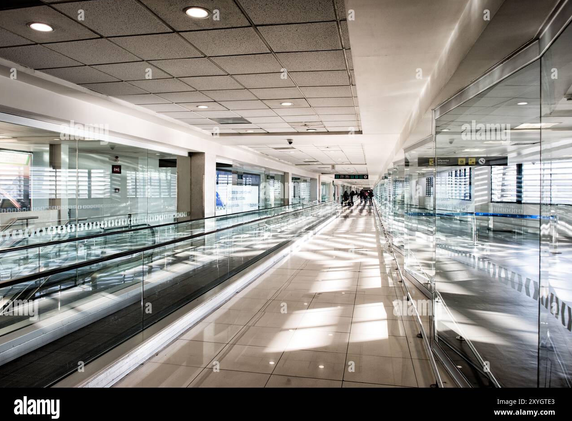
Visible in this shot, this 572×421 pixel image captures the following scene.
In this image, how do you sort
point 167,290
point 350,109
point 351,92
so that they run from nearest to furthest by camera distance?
point 167,290 < point 351,92 < point 350,109

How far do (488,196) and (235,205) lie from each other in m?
13.5

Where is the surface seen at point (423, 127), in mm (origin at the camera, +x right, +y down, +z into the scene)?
(2458, -1474, 6708)

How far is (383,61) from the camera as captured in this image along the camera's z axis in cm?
438

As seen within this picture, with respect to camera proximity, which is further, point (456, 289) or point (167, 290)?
point (456, 289)

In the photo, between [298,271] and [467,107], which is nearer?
[467,107]

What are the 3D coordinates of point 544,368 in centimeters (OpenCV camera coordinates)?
(241, 147, 350)

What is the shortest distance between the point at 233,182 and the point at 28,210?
9232mm

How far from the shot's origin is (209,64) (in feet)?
15.2

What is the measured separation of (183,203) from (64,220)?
4.55 m

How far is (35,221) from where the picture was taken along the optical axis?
20.3 ft

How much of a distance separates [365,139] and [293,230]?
3860mm

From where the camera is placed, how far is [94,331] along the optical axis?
3.52m

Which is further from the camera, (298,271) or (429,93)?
(298,271)

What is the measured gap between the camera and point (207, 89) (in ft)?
18.9

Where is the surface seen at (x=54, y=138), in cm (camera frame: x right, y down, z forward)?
(-400, -124, 647)

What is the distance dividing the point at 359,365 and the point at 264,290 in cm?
306

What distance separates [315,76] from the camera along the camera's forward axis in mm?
5162

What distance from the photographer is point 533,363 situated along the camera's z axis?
3.63 metres

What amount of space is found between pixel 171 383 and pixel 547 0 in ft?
12.2

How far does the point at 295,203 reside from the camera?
87.5 feet

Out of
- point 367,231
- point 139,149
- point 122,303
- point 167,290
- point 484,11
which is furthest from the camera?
point 367,231

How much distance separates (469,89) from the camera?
11.7ft
